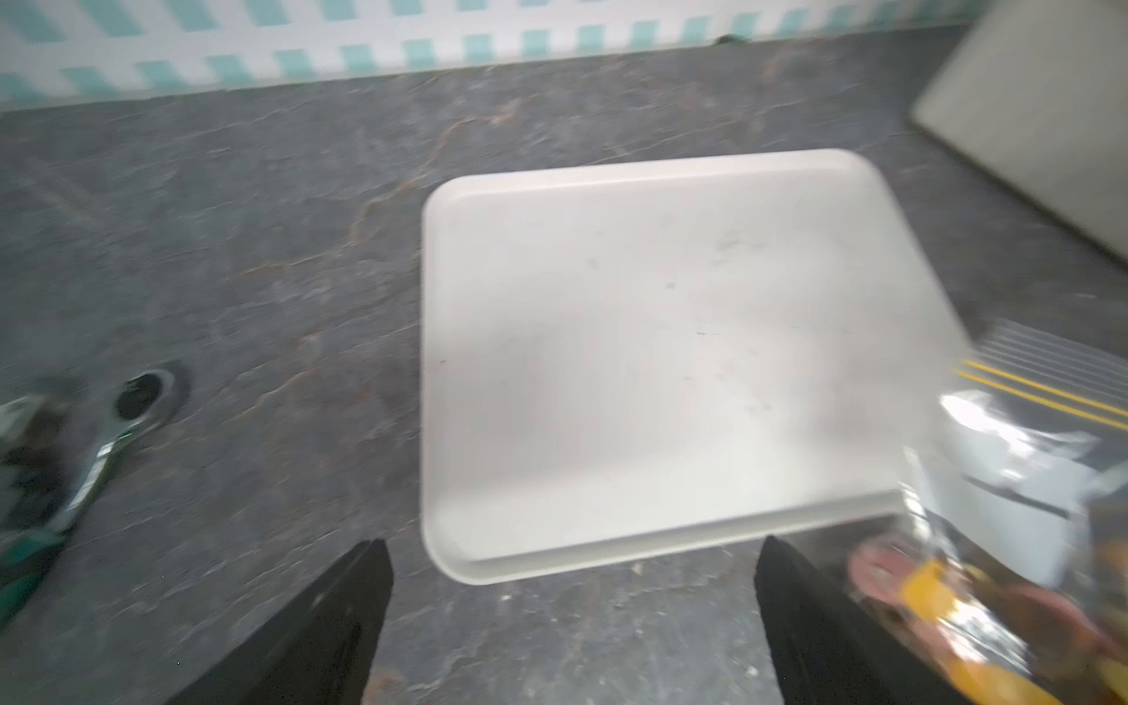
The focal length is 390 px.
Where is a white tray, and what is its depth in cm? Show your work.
Pixel: (695, 343)
Edges: (422, 384), (965, 339)
Apparent span = √((965 − 422)² + (384 − 339)²) = 545 px
Physical span ≈ 39.4 cm
Depth = focal length × physical span / apparent span = 390 × 39.4 / 545 = 28.2 cm
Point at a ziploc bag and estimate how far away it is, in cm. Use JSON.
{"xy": [996, 578], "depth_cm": 18.1}
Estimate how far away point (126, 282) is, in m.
0.283
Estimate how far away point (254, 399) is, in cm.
25.6
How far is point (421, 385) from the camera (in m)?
0.265
